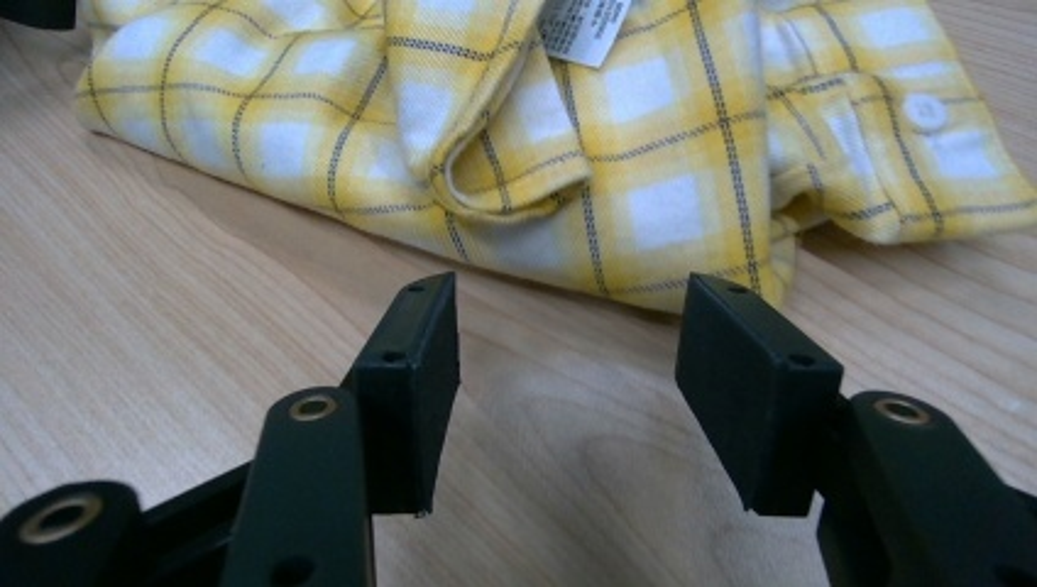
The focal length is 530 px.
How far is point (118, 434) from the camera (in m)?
0.115
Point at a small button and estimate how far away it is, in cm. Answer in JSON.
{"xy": [923, 106], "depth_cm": 12.3}
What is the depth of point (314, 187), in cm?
12.8
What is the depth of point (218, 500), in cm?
6.0
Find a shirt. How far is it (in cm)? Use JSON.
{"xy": [642, 140], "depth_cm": 11.2}
